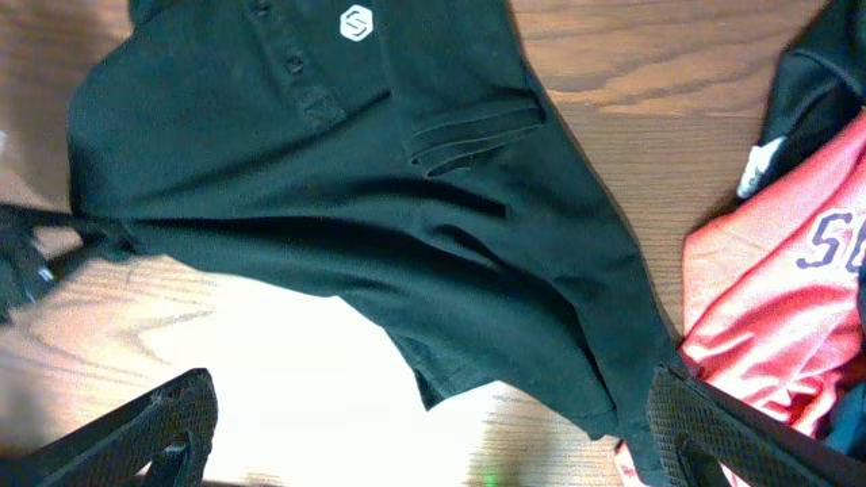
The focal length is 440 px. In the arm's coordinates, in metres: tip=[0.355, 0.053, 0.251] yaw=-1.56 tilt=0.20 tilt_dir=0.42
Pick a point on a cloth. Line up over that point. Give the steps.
Cloth: pixel (774, 256)
Going straight down, the gripper lands at: (457, 205)
Offset right in the picture ~ 0.234 m
Offset up in the picture ~ -0.030 m
Picture right, in the arm's axes = (cos(yaw), sin(yaw)) = (cos(-1.56), sin(-1.56)) = (0.011, -1.000)
Picture up, in the arm's axes = (-sin(yaw), cos(yaw)) = (1.000, 0.011)
Move = offset right * picture right + offset up * picture up = 0.234 * (0.011, -1.000) + (-0.030) * (1.000, 0.011) = (-0.027, -0.234) m
Goal = tip + move = (0.355, 0.053) + (-0.027, -0.234) = (0.328, -0.181) m
Distance to move = sqrt((-0.027)**2 + (-0.234)**2) = 0.236 m
Lined up to begin with (within 0.02 m)? 0.236 >= 0.02, so no
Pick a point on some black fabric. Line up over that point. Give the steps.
Black fabric: pixel (329, 164)
Going straight down, the gripper lands at: (457, 205)
Offset right in the picture ~ -0.102 m
Offset up in the picture ~ 0.031 m
Picture right, in the arm's axes = (cos(yaw), sin(yaw)) = (cos(-1.56), sin(-1.56)) = (0.011, -1.000)
Picture up, in the arm's axes = (-sin(yaw), cos(yaw)) = (1.000, 0.011)
Move = offset right * picture right + offset up * picture up = -0.102 * (0.011, -1.000) + 0.031 * (1.000, 0.011) = (0.030, 0.102) m
Goal = tip + move = (0.355, 0.053) + (0.030, 0.102) = (0.385, 0.155) m
Distance to move = sqrt(0.030**2 + 0.102**2) = 0.106 m
Lined up to begin with (within 0.02 m)? 0.106 >= 0.02, so no
